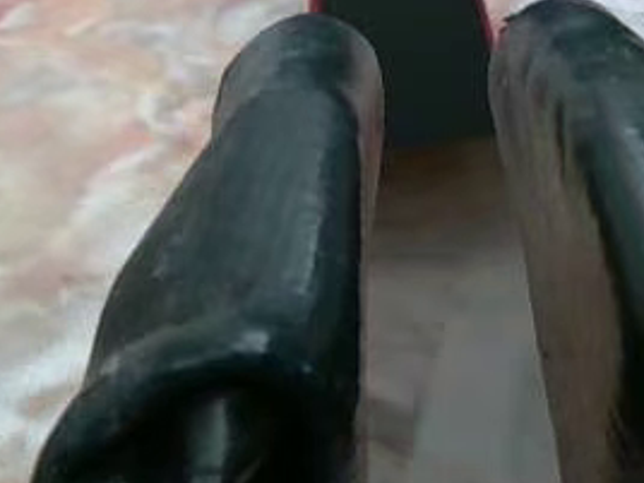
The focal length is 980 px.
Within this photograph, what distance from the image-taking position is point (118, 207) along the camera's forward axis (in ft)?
1.038

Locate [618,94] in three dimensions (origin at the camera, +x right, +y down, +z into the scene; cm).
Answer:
(2.3, -1.1, 7.3)

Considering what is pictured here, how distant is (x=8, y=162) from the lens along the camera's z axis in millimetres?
359

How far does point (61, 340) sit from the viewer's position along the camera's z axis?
268mm

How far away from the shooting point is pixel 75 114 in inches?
14.95

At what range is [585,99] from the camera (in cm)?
7.4

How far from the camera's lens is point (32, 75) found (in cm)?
42.1

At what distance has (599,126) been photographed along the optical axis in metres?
0.071

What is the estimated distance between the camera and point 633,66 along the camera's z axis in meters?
0.077

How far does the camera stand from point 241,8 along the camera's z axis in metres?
0.454

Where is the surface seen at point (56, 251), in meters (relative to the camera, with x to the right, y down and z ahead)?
(-0.079, 0.002, 0.302)
